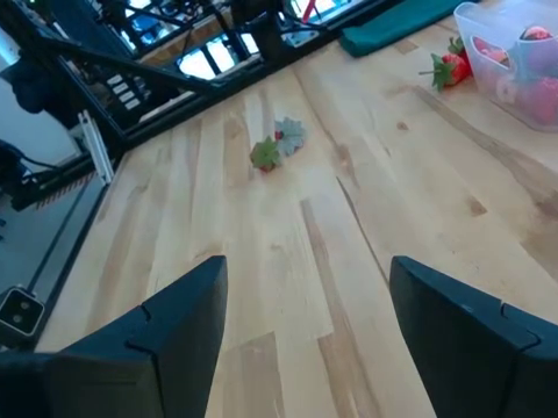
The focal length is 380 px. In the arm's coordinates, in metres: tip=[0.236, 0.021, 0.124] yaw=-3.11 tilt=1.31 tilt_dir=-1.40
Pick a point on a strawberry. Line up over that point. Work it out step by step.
Strawberry: pixel (264, 155)
Where the gripper would land: below the image
Offset right in the image ≈ -0.091 m
Offset up in the image ≈ 0.306 m
Image right, in the arm's axes = (cos(yaw), sin(yaw)) = (cos(-3.11), sin(-3.11)) = (-1.000, -0.032)
Image up, in the arm's axes = (-sin(yaw), cos(yaw)) = (0.032, -1.000)
Move = offset right × image right + offset up × image up = -0.091 × (-1.000, -0.032) + 0.306 × (0.032, -1.000) = (0.101, -0.303) m
Goal = tip + move = (0.236, 0.021) + (0.101, -0.303) = (0.337, -0.282) m
Distance to move = √(0.101² + (-0.303)²) = 0.319 m
Lined up already (within 0.02 m)? 0.319 ≥ 0.02, so no
